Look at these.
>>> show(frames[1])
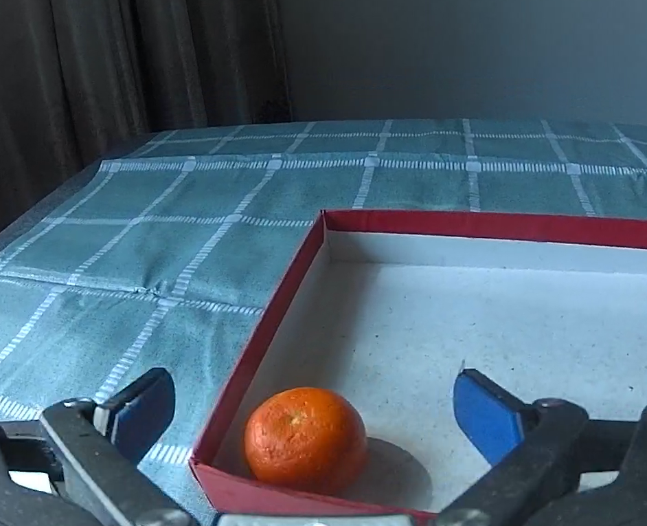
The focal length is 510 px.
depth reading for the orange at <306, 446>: 166 mm
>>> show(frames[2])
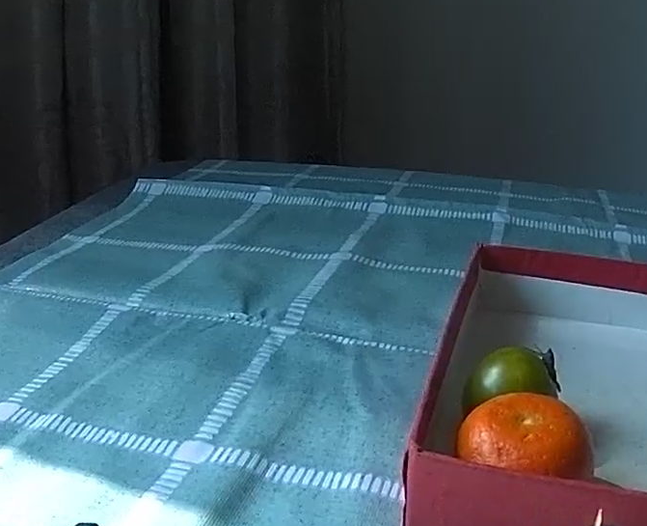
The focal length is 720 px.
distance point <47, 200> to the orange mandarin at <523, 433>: 768 mm
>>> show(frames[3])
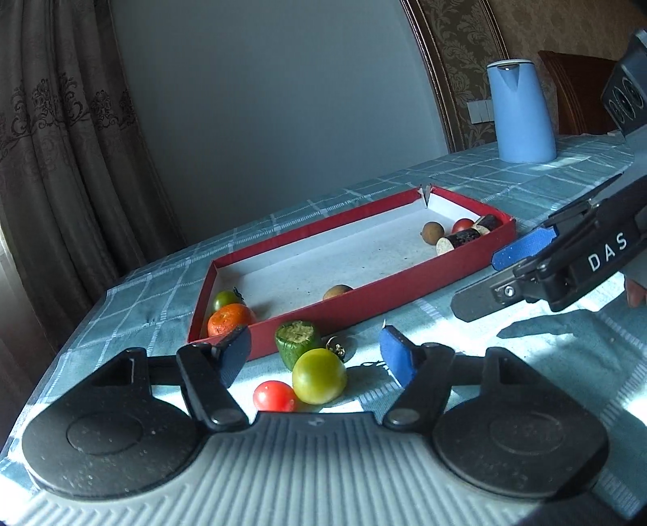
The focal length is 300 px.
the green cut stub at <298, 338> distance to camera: 205 mm
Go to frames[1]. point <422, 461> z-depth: 189 mm
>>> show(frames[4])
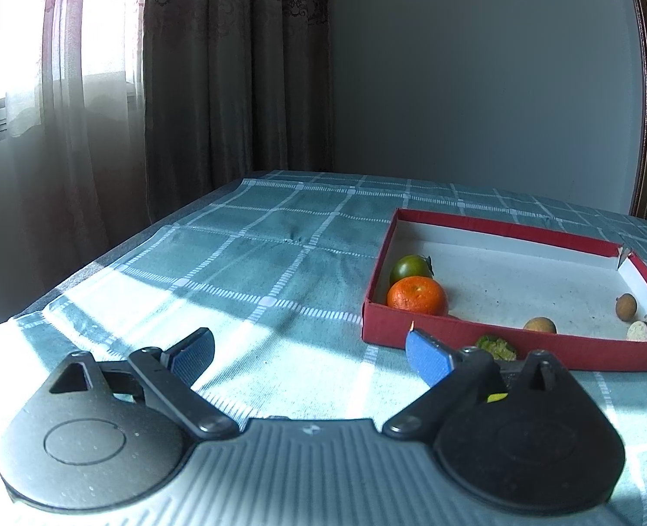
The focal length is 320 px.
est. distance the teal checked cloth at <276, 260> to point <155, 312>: 128 mm
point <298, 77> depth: 1042 mm
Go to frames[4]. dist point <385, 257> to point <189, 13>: 824 mm
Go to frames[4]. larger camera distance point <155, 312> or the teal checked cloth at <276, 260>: The teal checked cloth at <276, 260>
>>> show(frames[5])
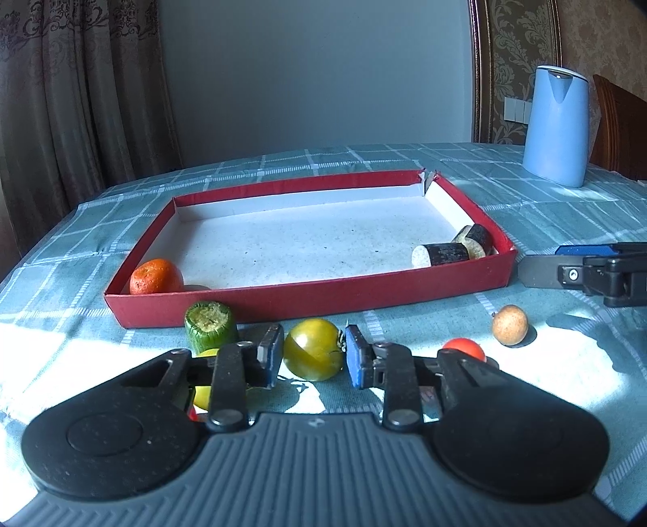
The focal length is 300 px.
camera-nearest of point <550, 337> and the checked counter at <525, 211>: Point <550, 337>
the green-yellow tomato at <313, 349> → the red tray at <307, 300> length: 53 mm
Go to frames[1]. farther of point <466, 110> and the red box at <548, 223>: Point <466, 110>
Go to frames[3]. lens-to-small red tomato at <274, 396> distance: 166 mm
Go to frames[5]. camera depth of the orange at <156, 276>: 199 mm
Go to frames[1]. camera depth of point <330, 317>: 271 mm
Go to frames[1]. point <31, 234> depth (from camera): 406 mm
